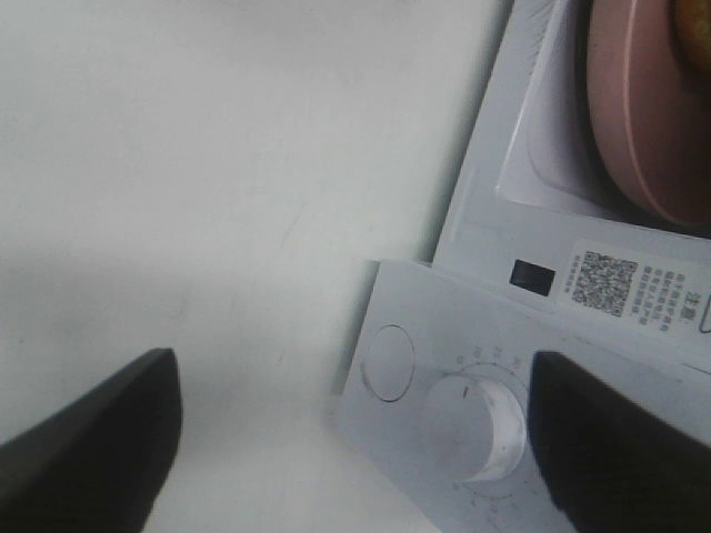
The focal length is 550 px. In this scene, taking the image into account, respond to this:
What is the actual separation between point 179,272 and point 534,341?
0.152m

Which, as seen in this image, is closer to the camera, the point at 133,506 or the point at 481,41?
the point at 133,506

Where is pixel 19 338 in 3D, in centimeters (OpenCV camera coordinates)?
(-13.1, 3.6, 21.8)

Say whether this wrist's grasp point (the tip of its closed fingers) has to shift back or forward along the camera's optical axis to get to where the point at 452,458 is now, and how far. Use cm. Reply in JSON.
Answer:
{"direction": "forward", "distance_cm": 8.6}

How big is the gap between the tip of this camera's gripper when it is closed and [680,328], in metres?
0.109

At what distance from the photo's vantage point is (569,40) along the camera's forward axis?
0.274 metres

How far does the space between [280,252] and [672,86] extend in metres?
0.245

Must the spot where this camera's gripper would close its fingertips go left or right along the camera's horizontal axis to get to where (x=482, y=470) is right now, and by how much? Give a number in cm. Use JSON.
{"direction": "right", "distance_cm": 4.4}

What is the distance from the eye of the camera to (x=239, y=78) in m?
0.243

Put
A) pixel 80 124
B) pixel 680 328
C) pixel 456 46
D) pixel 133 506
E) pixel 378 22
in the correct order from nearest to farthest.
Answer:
pixel 133 506 < pixel 680 328 < pixel 80 124 < pixel 378 22 < pixel 456 46

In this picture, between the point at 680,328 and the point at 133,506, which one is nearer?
the point at 133,506

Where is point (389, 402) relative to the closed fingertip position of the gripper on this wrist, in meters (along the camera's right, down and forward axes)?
(0.016, 0.045, 0.148)

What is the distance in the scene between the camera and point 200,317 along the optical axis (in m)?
0.256

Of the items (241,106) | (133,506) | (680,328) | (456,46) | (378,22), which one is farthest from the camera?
(456,46)

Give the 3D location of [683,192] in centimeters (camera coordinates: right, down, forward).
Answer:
(18.7, -3.0, 32.0)

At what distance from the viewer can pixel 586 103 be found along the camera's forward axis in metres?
0.288

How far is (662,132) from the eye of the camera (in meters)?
0.324

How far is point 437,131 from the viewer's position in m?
0.307

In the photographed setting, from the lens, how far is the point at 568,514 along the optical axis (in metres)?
0.104

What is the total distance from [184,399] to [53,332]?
6.6 cm

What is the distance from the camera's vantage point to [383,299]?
28.7 cm

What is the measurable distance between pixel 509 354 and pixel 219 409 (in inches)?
5.59

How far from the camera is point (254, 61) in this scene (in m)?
0.245

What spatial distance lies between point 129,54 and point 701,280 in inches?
8.46

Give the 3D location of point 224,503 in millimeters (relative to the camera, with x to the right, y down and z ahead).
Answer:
(-66, 131, 282)

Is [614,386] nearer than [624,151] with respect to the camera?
Yes
